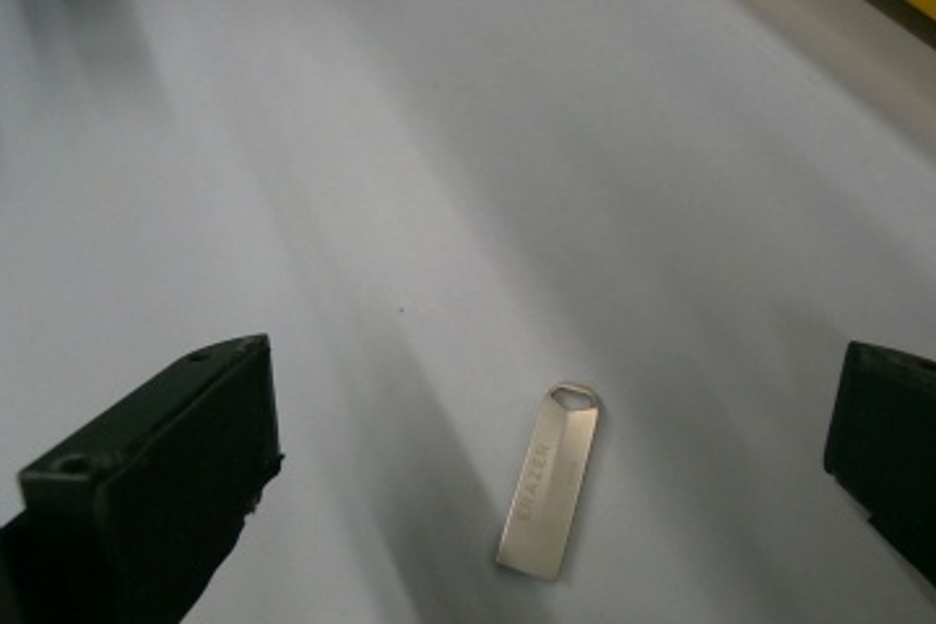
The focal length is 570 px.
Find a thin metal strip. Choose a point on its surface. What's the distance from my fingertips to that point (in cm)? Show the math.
Where the fingertips would meet: pixel (537, 344), depth: about 11.2 cm
Thin metal strip: pixel (549, 484), depth: about 11.4 cm
Ahead = object depth - fingertip depth = 11.4 - 11.2 = 0.2 cm
Right of the fingertips: about 0.3 cm
Down from the fingertips: about 2.8 cm
Total distance = sqrt(ahead^2 + right^2 + down^2) = sqrt(0.2^2 + 0.3^2 + 2.8^2) = 2.8 cm
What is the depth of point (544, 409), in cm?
12.0
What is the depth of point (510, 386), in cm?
12.5
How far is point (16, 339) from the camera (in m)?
0.145
